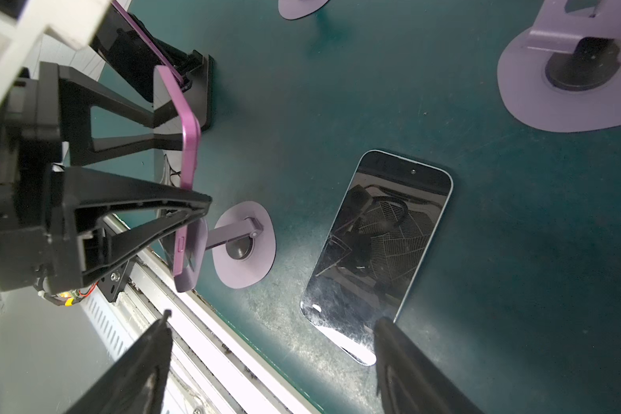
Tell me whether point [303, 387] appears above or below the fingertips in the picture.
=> below
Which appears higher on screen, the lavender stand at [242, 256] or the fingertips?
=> the lavender stand at [242, 256]
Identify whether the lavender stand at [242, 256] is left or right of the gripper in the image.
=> left
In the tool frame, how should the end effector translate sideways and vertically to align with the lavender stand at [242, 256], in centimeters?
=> left 2.7cm / down 10.3cm
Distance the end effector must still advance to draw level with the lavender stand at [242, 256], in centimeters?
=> 15.3cm
